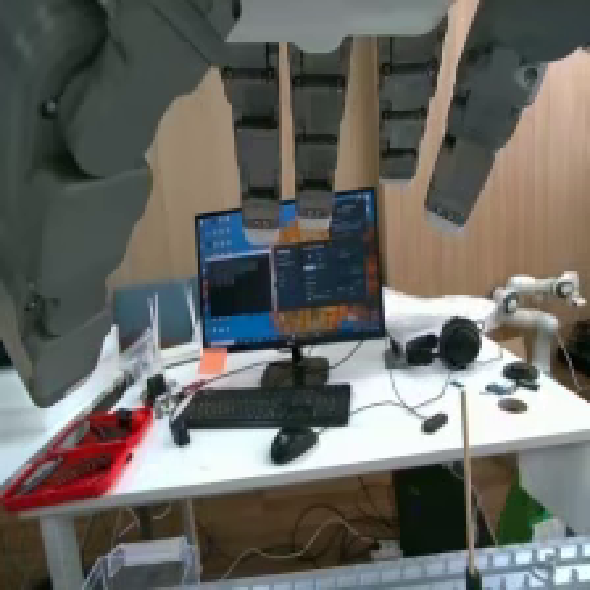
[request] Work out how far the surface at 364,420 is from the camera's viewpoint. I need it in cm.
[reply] 82.9
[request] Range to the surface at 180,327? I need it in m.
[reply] 2.484
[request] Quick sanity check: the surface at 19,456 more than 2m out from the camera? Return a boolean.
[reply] False
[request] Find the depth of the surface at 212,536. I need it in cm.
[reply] 170.9
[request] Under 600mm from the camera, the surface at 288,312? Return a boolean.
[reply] False
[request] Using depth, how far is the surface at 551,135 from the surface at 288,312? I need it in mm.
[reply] 2457
